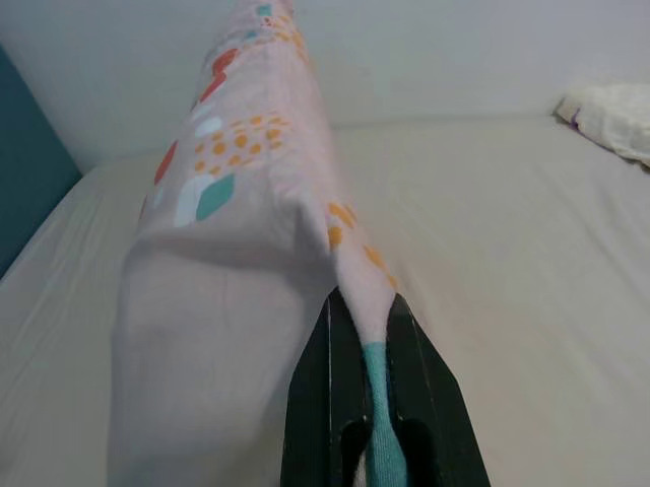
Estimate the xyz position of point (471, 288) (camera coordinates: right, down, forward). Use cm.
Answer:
(18.1, 6.3, 50.2)

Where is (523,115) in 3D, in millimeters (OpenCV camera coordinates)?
(434, -264, 889)

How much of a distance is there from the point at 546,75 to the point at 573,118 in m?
0.10

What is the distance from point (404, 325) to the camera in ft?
0.27

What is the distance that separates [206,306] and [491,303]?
427 millimetres

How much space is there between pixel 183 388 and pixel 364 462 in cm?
6.6

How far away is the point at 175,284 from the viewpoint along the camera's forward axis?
5.63 inches

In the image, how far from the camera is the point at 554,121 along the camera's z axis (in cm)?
86.4

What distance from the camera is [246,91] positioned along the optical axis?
23.1cm

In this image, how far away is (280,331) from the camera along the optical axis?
11.6 centimetres

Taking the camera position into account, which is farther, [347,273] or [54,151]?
[54,151]

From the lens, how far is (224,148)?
18.3 cm

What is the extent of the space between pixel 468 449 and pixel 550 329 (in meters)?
0.46

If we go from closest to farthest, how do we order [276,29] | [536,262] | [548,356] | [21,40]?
[276,29] → [548,356] → [536,262] → [21,40]

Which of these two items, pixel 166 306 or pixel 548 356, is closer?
pixel 166 306

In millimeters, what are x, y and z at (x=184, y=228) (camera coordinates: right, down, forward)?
(-51, -3, 151)

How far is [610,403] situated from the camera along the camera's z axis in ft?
1.29

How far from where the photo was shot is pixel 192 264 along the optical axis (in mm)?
146

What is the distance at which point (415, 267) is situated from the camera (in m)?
0.54

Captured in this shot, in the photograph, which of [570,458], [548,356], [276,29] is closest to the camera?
[276,29]

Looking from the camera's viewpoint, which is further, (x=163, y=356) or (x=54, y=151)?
(x=54, y=151)

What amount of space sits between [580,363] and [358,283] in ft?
1.45

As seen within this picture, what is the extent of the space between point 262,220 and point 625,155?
2.762ft
